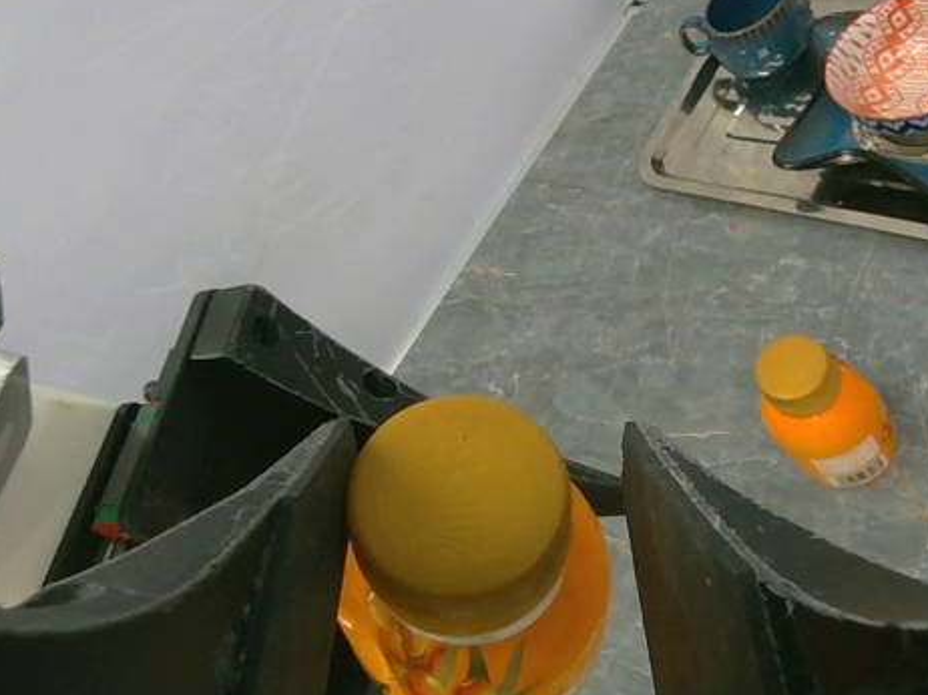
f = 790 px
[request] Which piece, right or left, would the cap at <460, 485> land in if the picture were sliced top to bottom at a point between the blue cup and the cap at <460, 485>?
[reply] left
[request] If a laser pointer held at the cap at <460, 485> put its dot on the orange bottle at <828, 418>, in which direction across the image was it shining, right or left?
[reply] right
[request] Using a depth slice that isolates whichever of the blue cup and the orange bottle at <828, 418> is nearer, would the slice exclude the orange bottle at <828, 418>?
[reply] no
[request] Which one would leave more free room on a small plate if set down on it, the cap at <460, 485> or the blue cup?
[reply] the cap
